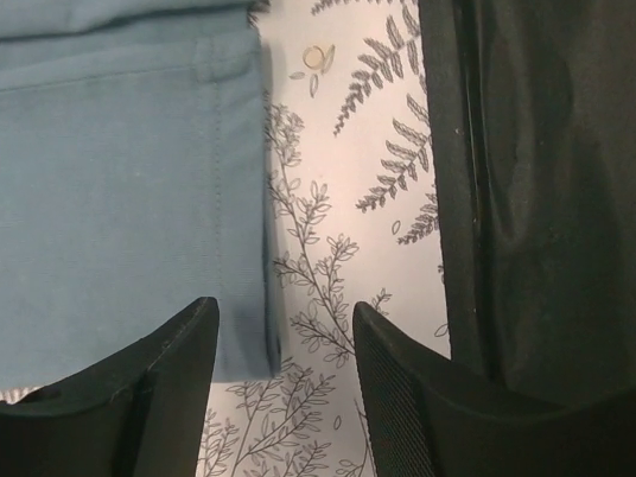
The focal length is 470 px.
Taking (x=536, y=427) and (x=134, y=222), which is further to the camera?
(x=134, y=222)

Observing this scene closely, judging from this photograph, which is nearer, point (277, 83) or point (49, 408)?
point (49, 408)

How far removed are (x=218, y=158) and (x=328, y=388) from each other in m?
0.10

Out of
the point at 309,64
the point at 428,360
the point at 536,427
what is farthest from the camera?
the point at 309,64

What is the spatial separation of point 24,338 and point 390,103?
17.0 centimetres

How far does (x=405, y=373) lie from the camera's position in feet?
0.28

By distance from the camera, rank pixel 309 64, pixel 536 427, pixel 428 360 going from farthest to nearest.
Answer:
pixel 309 64, pixel 428 360, pixel 536 427

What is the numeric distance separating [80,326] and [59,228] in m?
0.04

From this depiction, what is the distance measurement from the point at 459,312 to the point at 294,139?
0.09 m

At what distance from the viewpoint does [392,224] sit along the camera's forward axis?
0.570ft

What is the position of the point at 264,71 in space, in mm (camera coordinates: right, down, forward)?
(-20, -60, 169)

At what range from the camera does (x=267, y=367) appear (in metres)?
0.18

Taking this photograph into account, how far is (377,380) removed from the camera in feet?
0.34

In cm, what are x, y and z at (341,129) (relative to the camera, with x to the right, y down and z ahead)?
(0.8, -3.9, 17.1)

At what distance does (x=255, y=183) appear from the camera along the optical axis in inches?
6.79

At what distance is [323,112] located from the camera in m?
0.17

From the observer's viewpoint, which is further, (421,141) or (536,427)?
(421,141)

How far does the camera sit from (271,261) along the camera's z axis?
175 mm

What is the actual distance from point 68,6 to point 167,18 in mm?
38

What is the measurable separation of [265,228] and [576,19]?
0.13 m

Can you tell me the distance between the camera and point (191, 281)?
17.6cm

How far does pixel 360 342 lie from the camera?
5.14 inches

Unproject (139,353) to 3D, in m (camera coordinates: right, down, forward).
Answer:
(-0.037, 0.024, 0.094)
